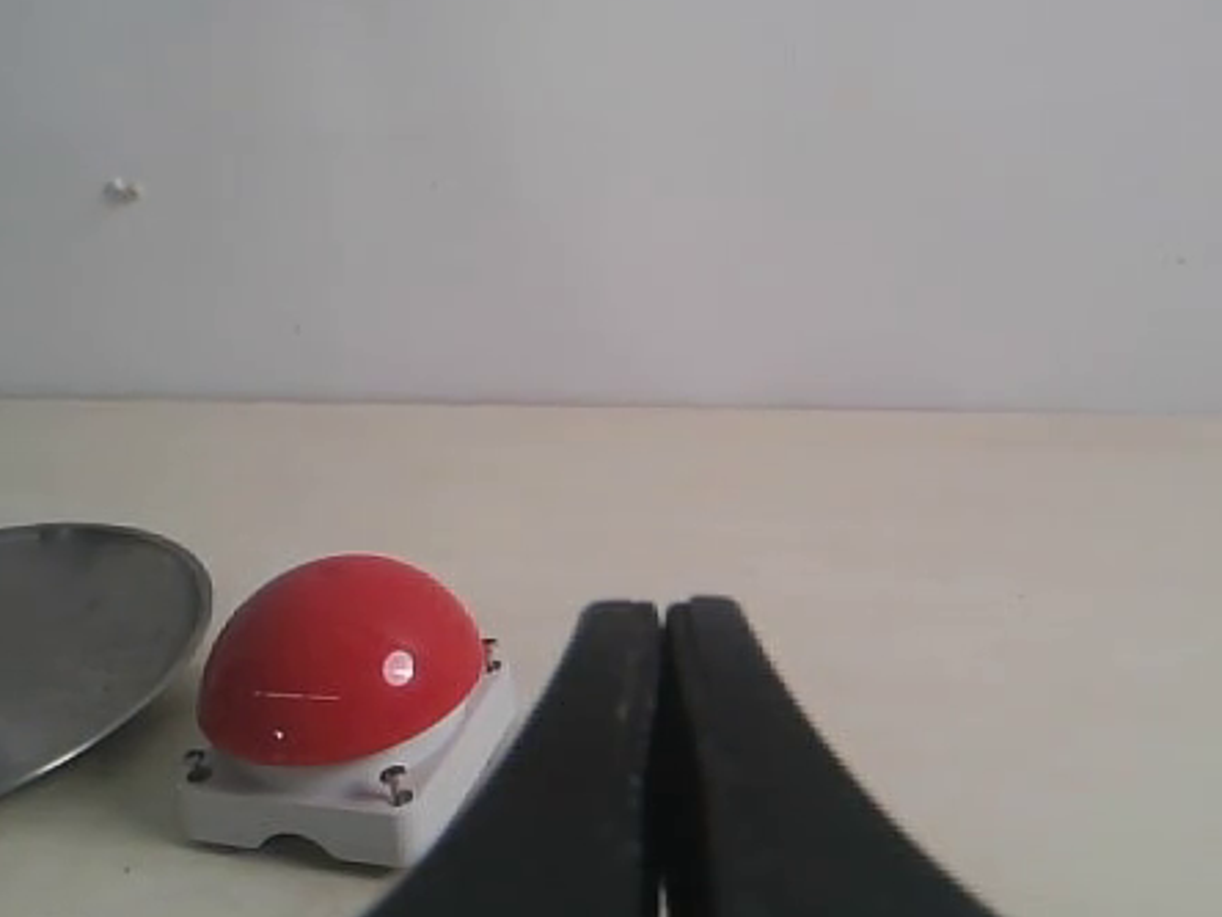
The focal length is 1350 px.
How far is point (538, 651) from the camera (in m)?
0.523
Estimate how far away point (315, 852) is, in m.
0.427
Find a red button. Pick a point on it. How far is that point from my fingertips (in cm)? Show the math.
Where the fingertips would meet: pixel (665, 702), depth ≈ 12.0 cm
Red button: pixel (350, 651), depth ≈ 42.3 cm
Ahead = object depth − fingertip depth = 42.3 − 12.0 = 30.3 cm
Right of the fingertips ≈ -9.4 cm
Down from the fingertips ≈ 6.9 cm
Distance = √(ahead² + right² + down²) = √(30.3² + (-9.4)² + 6.9²) = 32.5 cm
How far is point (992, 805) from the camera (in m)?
0.429
